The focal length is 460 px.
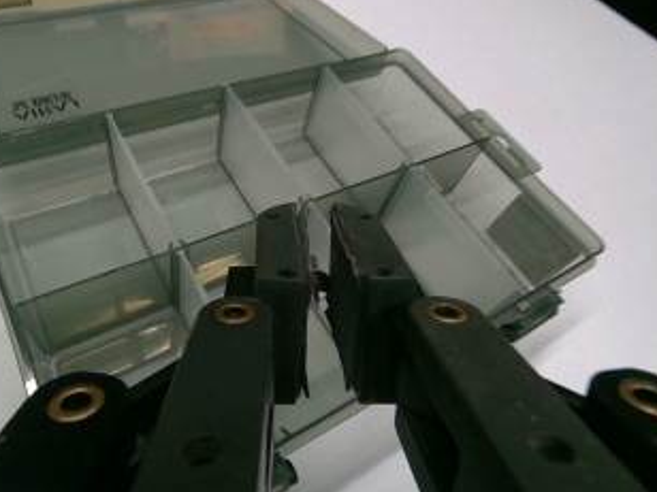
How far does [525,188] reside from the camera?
20.3cm

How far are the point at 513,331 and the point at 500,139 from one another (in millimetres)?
94

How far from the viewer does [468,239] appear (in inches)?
6.85

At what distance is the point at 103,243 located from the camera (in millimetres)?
174

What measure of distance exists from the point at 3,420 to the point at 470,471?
14.3 centimetres

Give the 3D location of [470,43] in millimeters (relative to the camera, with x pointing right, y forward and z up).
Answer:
(99, 335, 143)

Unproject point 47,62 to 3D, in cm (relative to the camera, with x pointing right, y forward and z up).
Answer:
(-13.8, 21.5, 9.1)

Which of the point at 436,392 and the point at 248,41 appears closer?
the point at 436,392

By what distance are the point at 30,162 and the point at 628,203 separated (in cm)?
30.0

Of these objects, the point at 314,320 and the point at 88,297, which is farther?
the point at 314,320

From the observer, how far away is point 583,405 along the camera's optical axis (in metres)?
0.068

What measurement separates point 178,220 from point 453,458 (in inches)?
5.96

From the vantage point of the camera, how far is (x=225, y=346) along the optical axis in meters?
0.066

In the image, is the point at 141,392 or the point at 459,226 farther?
the point at 459,226

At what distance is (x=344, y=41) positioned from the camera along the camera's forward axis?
0.834 feet

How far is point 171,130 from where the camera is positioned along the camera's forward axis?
0.197 meters

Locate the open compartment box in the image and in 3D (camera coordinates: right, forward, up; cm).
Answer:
[45, 299], at (-7.7, 11.9, -1.5)

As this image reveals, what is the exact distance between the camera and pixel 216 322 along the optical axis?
0.233 feet
